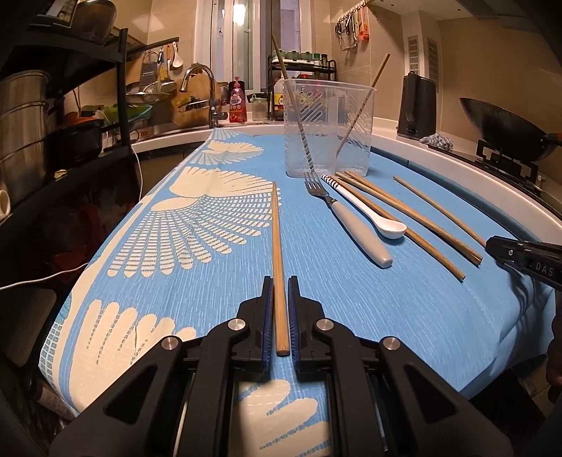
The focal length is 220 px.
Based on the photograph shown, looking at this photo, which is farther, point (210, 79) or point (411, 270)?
point (210, 79)

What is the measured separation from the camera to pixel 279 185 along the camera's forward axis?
0.965 ft

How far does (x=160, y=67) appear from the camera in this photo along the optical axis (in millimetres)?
885

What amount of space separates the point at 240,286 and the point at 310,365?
78 mm

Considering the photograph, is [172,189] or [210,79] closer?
[172,189]

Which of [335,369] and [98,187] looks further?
[98,187]

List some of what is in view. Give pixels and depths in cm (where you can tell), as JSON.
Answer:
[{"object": "white spoon", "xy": [372, 214], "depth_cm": 20.3}, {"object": "clear plastic tub", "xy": [328, 127]}, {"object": "blue cloth", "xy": [386, 299], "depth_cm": 11.7}, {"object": "fork", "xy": [337, 211], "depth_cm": 21.0}]

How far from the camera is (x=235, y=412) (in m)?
0.063

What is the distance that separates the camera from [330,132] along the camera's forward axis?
0.305 meters

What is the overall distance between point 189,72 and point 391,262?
44.51 inches

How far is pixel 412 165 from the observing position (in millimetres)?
412

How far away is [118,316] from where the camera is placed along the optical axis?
96mm

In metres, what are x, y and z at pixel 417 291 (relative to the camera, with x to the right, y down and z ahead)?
(0.091, 0.042, 0.120)

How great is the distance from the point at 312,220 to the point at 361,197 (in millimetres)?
80

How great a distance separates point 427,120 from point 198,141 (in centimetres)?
82.1

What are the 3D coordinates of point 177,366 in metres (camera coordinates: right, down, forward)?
(-0.035, 0.046, 0.055)

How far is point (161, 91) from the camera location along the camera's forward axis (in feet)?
3.055

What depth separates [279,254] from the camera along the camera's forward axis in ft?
0.519
